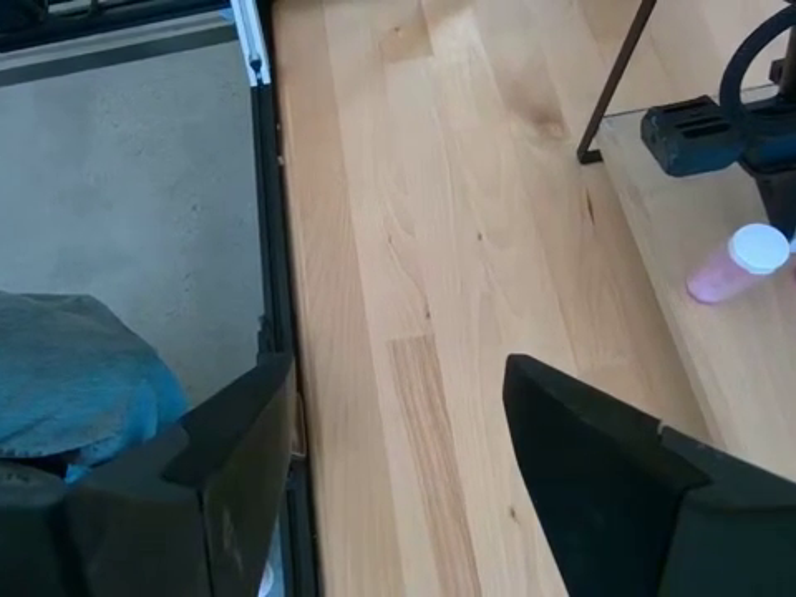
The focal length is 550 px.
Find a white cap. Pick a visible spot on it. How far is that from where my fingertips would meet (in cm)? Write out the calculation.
Where the fingertips would meet: at (404, 393), depth ≈ 10.9 cm
White cap: at (758, 246), depth ≈ 28.4 cm
Ahead = object depth − fingertip depth = 28.4 − 10.9 = 17.5 cm
Right of the fingertips ≈ 20.4 cm
Down from the fingertips ≈ -4.7 cm
Total distance = √(ahead² + right² + down²) = √(17.5² + 20.4² + (-4.7)²) = 27.3 cm
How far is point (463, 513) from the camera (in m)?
0.352
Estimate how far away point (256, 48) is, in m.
0.475
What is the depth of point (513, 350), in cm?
38.5
